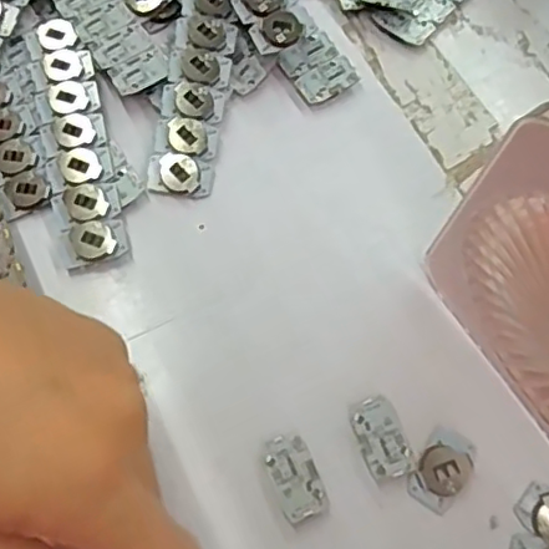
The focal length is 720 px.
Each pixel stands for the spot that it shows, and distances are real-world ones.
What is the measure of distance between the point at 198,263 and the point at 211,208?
2.7 cm

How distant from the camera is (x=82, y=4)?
1.128 feet

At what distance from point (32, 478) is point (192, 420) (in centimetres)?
11.8

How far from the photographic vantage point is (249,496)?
289 millimetres

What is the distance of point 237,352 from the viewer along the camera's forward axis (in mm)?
310

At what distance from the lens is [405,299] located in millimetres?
320

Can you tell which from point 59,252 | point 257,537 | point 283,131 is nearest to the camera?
point 257,537

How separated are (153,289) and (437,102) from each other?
0.540ft

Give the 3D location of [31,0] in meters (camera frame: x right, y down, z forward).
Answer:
(-0.122, -0.138, 0.344)

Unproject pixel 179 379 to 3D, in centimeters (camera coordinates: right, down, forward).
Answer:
(-4.0, 4.3, 30.4)

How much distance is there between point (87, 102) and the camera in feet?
1.075

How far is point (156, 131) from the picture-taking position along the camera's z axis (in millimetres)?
332

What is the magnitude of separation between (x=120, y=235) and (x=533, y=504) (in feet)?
0.645

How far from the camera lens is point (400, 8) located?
356mm

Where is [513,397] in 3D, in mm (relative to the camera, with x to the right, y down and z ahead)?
(96, 49, 307)

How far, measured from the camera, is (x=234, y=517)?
28.7cm

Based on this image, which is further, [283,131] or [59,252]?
[283,131]

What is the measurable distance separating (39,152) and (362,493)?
20.2 cm

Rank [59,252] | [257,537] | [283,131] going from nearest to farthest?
[257,537], [59,252], [283,131]

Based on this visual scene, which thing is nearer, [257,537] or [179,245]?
[257,537]

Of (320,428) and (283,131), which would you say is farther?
(283,131)

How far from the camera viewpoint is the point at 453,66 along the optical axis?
36.0 centimetres

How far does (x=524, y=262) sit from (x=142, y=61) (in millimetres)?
196
